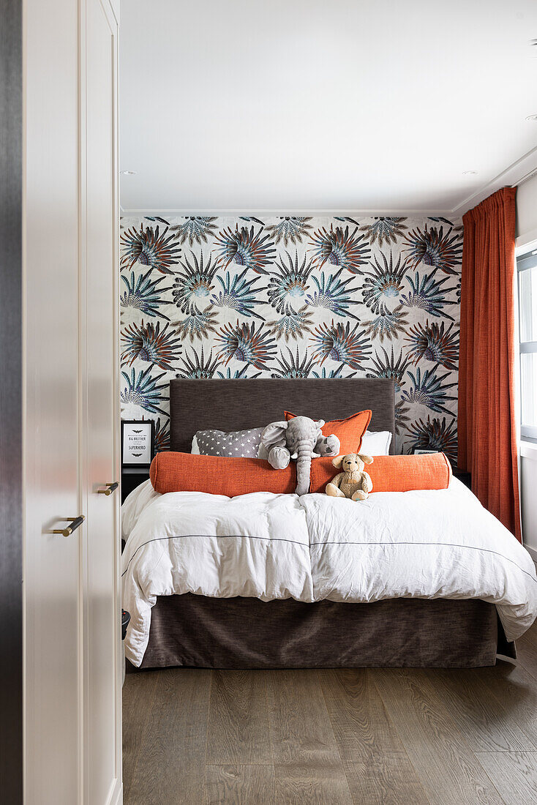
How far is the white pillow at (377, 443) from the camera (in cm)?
460.5
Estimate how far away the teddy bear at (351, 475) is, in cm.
320.3
